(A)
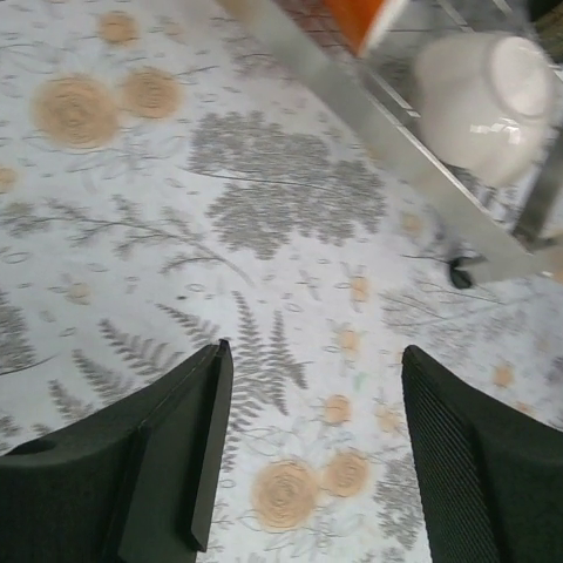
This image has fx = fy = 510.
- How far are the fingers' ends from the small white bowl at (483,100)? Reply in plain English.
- Distance from the claw tips to the small white bowl at (483,100) is estimated at 19.7 cm.
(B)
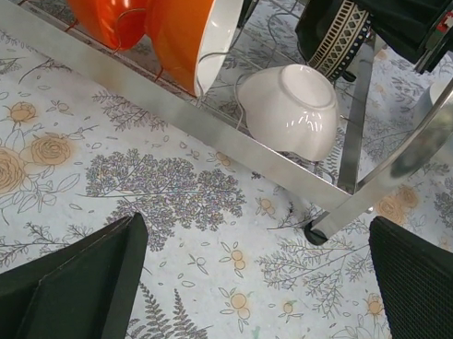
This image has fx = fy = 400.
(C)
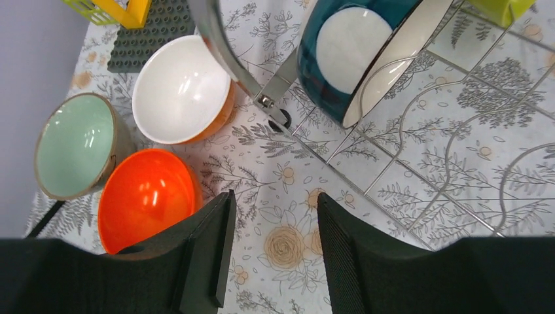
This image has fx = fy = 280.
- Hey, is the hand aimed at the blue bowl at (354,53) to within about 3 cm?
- No.
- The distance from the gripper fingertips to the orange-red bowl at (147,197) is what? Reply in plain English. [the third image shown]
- From the fingertips, the distance to the orange-red bowl at (147,197) comes to 19.5 cm.
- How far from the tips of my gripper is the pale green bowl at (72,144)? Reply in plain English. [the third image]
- From the end effector fingertips to the pale green bowl at (72,144) it is 30.8 cm.
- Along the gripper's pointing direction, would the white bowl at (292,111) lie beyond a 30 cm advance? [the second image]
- No.
